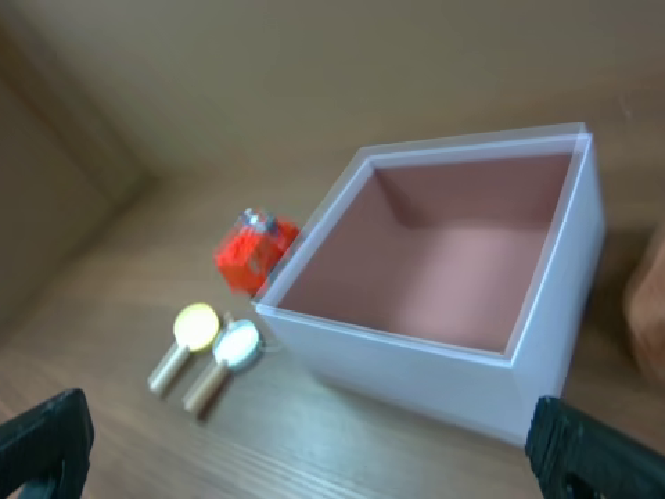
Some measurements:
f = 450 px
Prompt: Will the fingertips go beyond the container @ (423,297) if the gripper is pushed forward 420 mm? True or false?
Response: true

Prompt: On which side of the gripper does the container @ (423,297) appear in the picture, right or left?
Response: right

